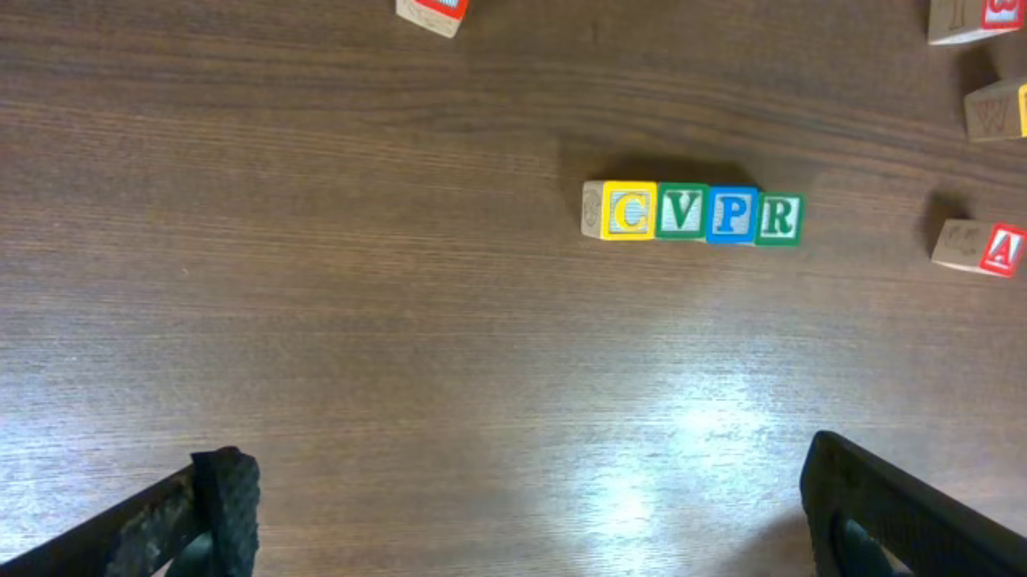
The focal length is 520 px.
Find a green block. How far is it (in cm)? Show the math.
Pixel: (682, 201)
Endpoints: (682, 183), (682, 239)
Size in pixels = 239 - 183 = 56 px
Physical size: about 2.9 cm
Depth = focal length * physical size / size in pixels = 520 * 2.9 / 56 = 26.9 cm
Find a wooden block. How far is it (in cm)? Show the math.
Pixel: (618, 202)
Endpoints: (583, 210), (655, 210)
Size in pixels = 655 - 583 = 72 px
Physical size: about 3.8 cm
Depth = focal length * physical size / size in pixels = 520 * 3.8 / 72 = 27.4 cm
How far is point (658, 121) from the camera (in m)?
0.294
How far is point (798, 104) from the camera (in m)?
0.311
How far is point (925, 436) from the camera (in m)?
0.388
